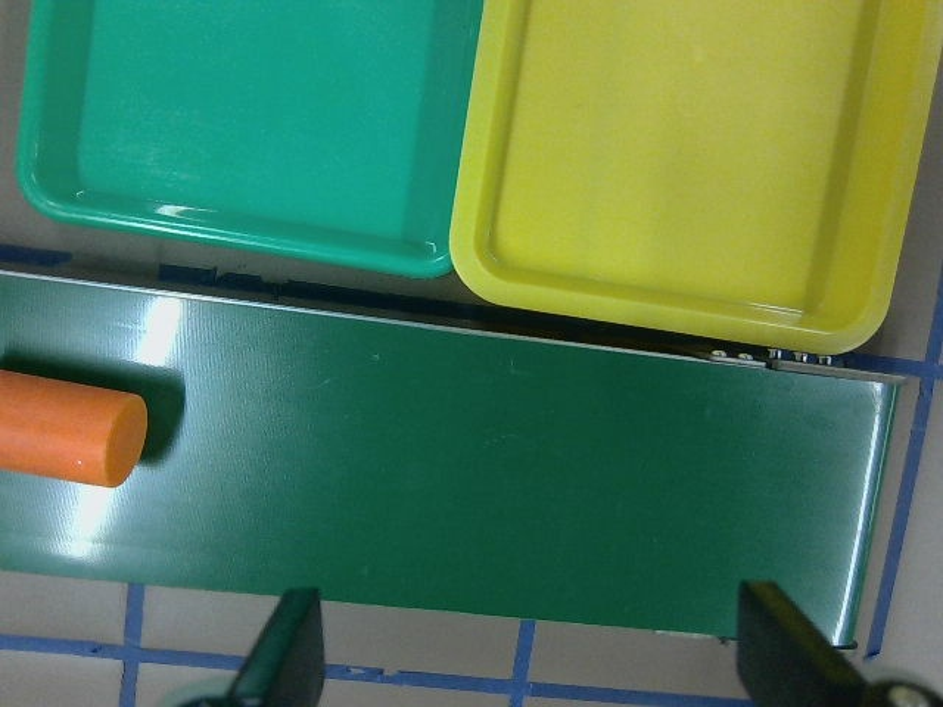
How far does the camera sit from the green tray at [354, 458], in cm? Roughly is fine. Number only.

35

